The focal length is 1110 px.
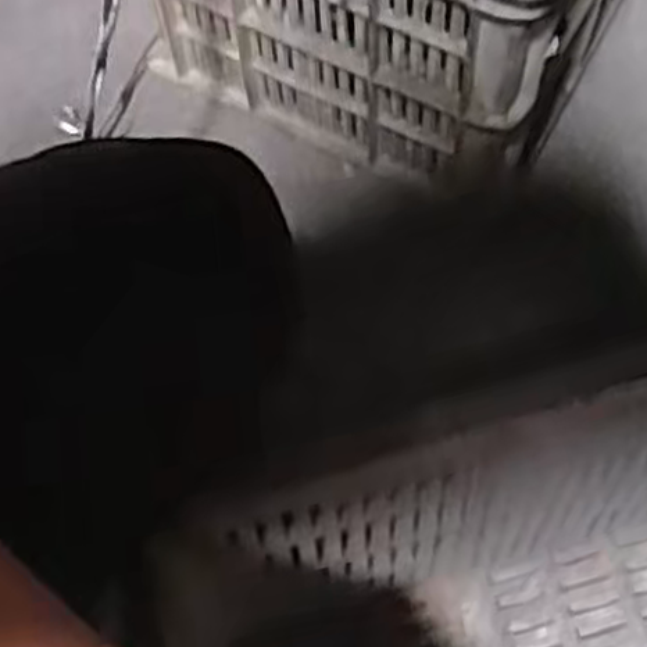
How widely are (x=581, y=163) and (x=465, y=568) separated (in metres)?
0.307

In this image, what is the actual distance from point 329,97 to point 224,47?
8.9 cm

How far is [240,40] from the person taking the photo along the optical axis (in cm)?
75.7

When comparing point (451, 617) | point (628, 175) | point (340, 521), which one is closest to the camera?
point (340, 521)

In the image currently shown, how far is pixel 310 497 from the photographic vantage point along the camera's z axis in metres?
0.490

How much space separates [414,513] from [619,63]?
1.470 feet

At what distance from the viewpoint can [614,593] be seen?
69.7 cm

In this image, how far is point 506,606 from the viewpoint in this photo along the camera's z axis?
697mm

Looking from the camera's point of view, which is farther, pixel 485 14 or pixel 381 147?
pixel 381 147

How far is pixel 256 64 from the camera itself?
30.40 inches

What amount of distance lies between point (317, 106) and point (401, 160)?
7.5cm

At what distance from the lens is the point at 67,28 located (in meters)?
0.835

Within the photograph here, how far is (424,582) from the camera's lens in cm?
69.5

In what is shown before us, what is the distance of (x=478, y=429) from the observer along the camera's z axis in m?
0.479

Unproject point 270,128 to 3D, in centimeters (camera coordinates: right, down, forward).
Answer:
(-4.1, -15.1, 85.1)

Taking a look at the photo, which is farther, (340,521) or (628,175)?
(628,175)

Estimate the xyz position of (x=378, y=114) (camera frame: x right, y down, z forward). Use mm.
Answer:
(38, -144, 755)

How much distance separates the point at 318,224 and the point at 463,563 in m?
0.267

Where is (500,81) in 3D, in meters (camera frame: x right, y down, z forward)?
(0.109, -0.148, 0.666)

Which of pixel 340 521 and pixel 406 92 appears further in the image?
pixel 406 92

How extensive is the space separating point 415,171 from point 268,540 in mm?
353

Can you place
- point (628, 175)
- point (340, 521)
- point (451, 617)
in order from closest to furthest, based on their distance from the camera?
point (340, 521) < point (451, 617) < point (628, 175)

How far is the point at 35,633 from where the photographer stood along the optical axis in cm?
32.7
